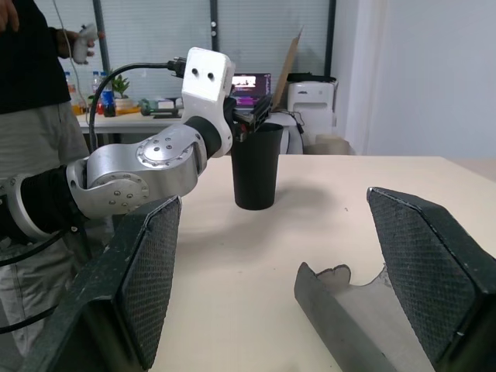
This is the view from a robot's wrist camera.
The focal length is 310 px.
The black cup at (253,155) is approximately 6 cm in width.
